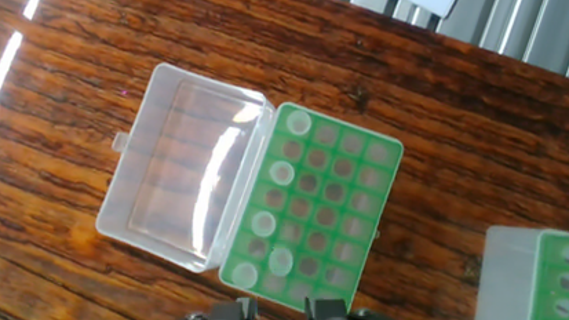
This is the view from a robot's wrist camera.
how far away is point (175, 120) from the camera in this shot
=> Depth: 47.4 cm.
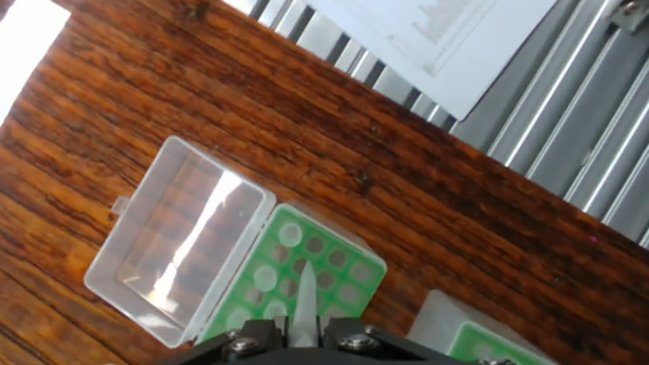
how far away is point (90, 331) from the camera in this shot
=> Depth: 54.0 cm.
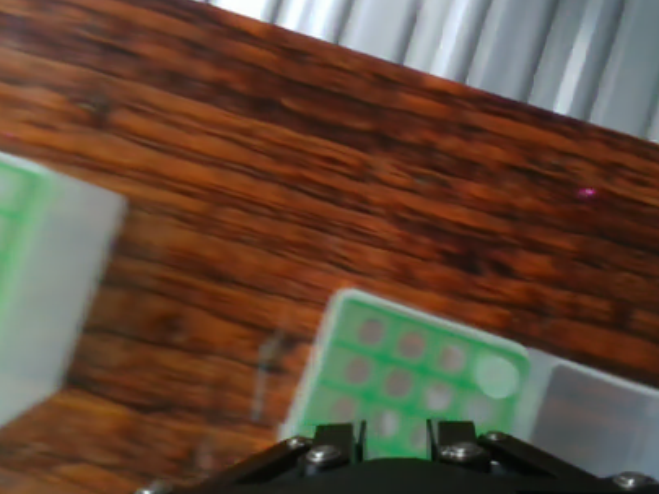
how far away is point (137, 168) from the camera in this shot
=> Depth: 44.0 cm.
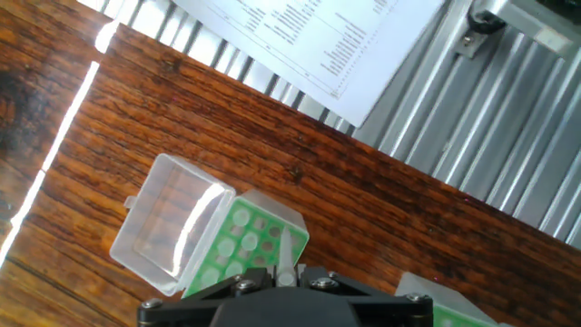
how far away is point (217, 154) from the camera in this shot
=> Depth: 54.5 cm.
